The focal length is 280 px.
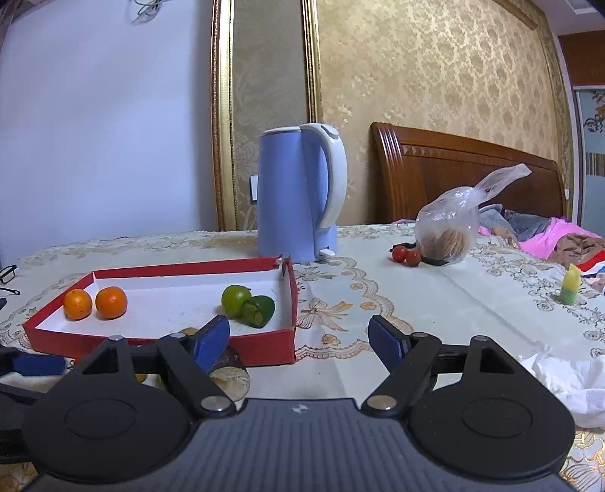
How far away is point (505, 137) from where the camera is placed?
1319mm

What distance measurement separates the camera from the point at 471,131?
1.24 m

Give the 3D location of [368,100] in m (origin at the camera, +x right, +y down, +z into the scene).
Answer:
(0.297, -0.657, 1.071)

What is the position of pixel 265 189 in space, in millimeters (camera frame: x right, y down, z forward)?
(-58, -108, 479)

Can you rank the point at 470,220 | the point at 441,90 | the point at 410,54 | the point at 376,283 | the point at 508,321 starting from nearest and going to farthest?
the point at 508,321 → the point at 376,283 → the point at 470,220 → the point at 410,54 → the point at 441,90

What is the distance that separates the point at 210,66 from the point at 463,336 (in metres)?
1.09

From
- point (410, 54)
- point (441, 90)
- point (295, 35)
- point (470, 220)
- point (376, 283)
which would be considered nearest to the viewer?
point (376, 283)

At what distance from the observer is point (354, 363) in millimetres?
224

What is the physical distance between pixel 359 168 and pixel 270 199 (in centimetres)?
76.4

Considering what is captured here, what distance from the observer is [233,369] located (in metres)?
0.18

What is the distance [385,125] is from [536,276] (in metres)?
0.92

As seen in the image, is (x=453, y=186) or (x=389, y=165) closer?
(x=389, y=165)

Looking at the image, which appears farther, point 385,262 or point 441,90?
point 441,90

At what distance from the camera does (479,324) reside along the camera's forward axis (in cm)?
25.3

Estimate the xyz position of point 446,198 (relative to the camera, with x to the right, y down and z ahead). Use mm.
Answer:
(238, -87, 409)

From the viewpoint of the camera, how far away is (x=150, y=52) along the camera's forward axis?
2.727ft

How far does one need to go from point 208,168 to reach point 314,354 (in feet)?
3.16

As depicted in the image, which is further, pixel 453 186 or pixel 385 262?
pixel 453 186

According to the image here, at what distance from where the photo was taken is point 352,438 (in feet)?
0.15

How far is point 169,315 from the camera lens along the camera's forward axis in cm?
31.0

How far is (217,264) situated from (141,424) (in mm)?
359

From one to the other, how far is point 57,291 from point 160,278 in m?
0.23

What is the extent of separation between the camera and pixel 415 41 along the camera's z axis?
1044mm
